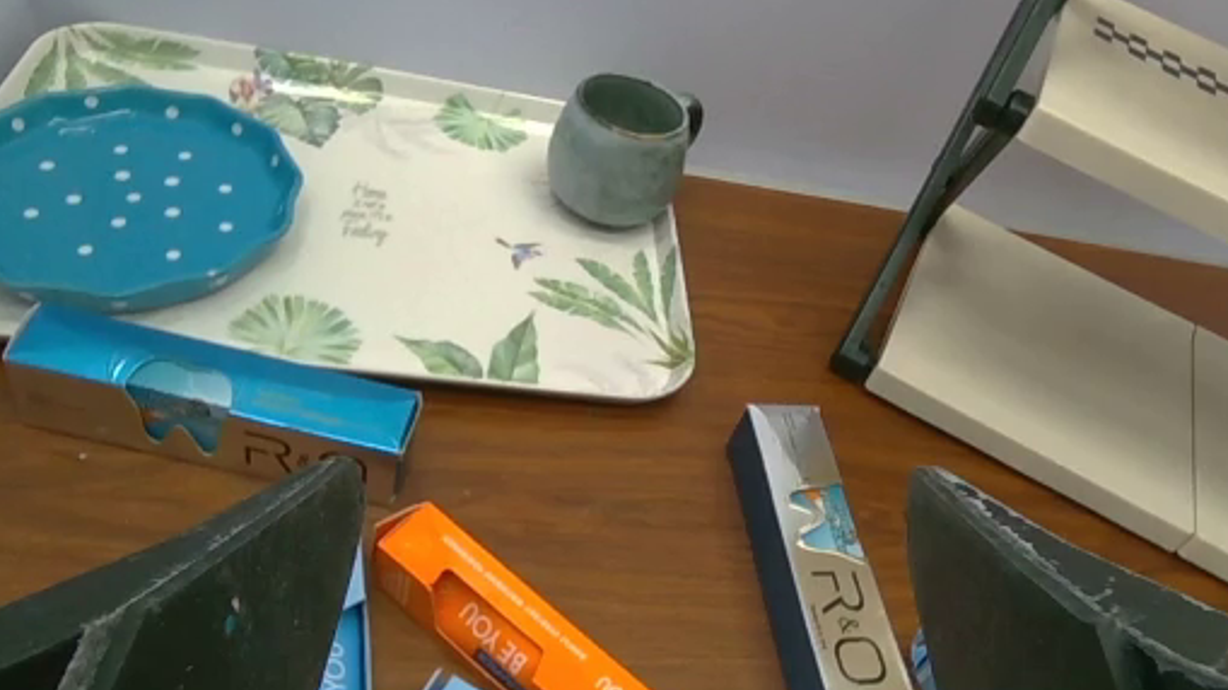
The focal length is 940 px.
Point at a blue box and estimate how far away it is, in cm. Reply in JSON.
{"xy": [90, 375], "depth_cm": 43.7}
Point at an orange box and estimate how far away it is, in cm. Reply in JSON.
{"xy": [551, 671], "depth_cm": 41.3}
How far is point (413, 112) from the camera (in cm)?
71.8
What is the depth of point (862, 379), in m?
0.65
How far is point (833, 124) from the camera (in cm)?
80.3
